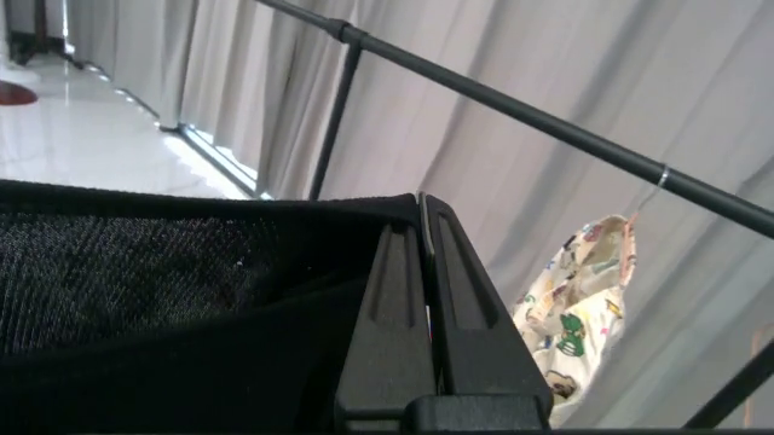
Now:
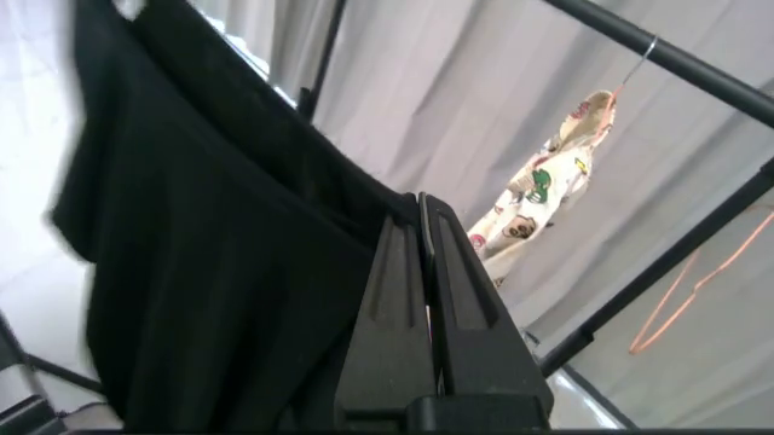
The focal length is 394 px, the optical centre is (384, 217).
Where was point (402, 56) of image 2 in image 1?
[389, 159]
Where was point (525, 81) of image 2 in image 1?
[513, 179]
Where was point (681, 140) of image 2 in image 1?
[678, 231]
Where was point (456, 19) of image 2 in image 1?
[439, 126]
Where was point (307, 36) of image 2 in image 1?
[295, 144]
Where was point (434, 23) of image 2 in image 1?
[418, 129]
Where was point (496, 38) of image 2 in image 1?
[480, 140]
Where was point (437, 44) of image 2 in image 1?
[422, 148]
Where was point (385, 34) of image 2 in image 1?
[371, 140]
